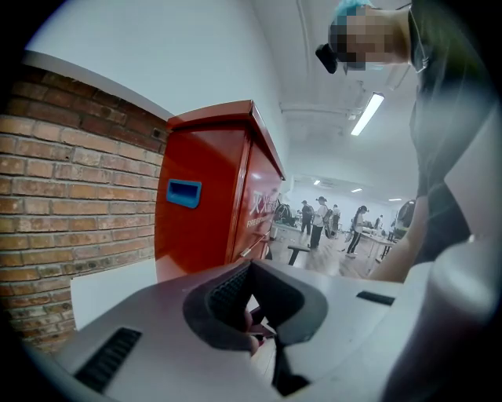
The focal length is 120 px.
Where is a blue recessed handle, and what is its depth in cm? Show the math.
Location: (183, 193)
Opposite edges: (182, 205), (185, 180)
Apparent span = √((185 - 182)² + (205 - 180)²) = 25 px
True span ≈ 3.7 cm
Distance = focal length × true span / apparent span = 120 × 3.7 / 25 = 17.8 cm
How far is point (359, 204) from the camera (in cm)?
286.2
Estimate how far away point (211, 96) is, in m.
0.491
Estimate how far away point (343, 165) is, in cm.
265.0
